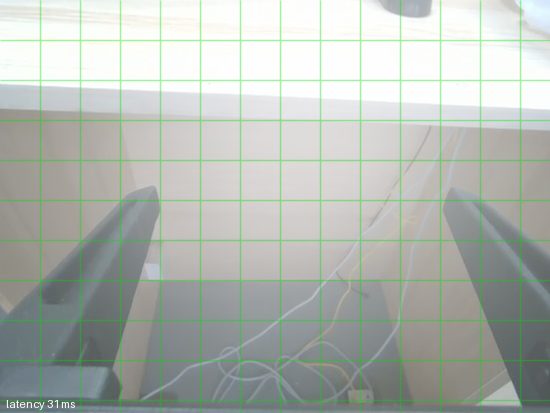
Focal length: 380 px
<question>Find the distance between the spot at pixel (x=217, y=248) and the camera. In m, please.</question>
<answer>1.037</answer>
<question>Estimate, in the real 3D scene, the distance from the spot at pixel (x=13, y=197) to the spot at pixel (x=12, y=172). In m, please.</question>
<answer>0.027</answer>
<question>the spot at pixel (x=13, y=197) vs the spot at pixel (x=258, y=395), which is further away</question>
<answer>spot at pixel (x=258, y=395)</answer>
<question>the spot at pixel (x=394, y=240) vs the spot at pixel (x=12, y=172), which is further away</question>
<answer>spot at pixel (x=394, y=240)</answer>
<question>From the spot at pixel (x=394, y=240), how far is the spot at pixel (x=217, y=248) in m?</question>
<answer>0.495</answer>
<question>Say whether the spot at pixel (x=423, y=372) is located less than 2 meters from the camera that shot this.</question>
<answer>Yes.</answer>
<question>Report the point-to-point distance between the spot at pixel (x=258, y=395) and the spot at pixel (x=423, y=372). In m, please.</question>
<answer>0.420</answer>
